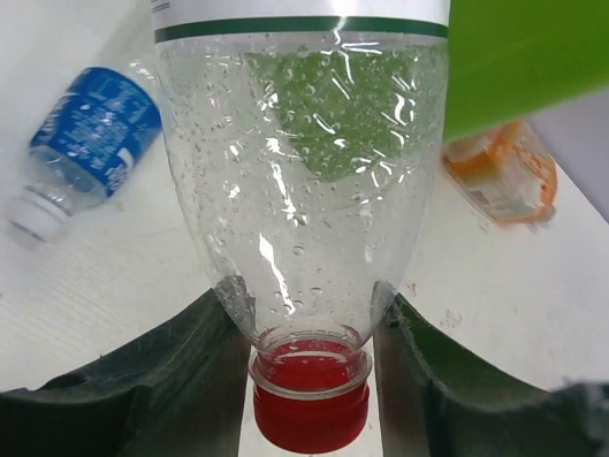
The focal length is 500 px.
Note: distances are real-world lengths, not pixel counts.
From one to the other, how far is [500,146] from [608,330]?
0.41m

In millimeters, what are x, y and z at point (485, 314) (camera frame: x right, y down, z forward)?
(219, 104, 590)

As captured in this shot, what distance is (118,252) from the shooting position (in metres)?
0.37

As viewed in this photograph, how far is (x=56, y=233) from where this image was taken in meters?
0.35

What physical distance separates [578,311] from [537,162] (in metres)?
0.26

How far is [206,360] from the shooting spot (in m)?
0.09

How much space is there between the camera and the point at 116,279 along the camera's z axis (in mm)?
368

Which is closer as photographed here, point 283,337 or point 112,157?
point 283,337

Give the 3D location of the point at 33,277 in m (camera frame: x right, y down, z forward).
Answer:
(-0.181, 0.033, 0.339)

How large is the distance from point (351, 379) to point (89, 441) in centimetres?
7.0

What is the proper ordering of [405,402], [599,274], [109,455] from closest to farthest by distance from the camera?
[109,455], [405,402], [599,274]

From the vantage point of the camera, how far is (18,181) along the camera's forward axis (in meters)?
0.34

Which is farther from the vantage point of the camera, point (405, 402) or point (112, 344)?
point (112, 344)

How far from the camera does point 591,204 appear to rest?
79.7cm

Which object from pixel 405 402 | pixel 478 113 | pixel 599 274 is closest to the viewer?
pixel 405 402

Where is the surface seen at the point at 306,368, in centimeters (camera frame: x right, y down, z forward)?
(0.1, 3.1, 10.9)

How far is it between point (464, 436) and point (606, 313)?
33.66 inches

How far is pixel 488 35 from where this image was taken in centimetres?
28.9

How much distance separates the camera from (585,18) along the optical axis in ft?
0.81

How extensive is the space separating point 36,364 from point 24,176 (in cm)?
12.7

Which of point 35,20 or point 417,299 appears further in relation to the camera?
point 417,299

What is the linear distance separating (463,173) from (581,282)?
31.2cm

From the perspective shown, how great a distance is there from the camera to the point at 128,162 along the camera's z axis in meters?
0.34
